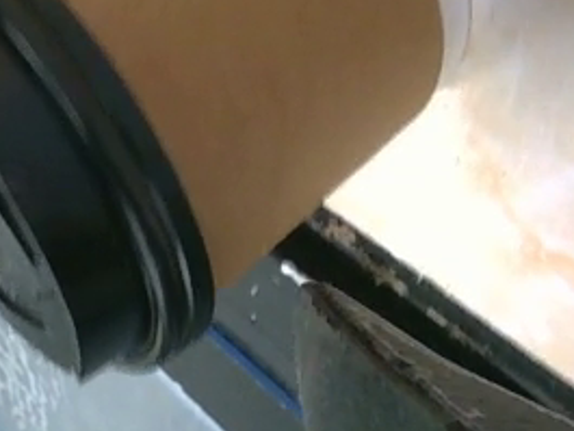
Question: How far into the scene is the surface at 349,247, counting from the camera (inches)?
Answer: 10.9 inches.

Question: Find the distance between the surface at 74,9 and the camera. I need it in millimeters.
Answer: 140 millimeters.

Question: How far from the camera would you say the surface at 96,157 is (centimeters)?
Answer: 13.8 centimeters.

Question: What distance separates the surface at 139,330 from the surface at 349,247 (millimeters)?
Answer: 127 millimeters.

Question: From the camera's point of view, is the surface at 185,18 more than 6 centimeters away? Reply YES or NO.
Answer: YES.

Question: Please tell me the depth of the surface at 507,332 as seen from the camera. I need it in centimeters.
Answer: 24.4 centimeters.

